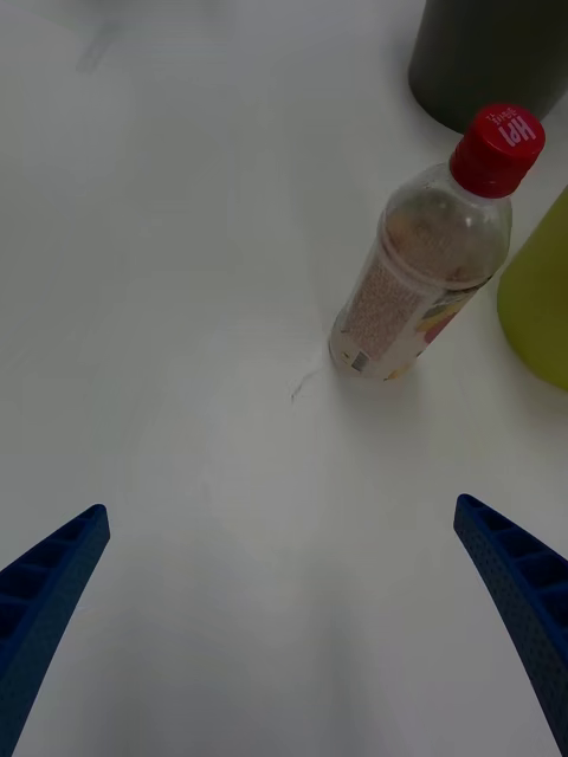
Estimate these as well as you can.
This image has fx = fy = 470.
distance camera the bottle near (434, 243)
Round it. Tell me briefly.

22 centimetres from the camera.

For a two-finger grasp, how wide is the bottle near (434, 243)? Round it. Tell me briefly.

6 centimetres

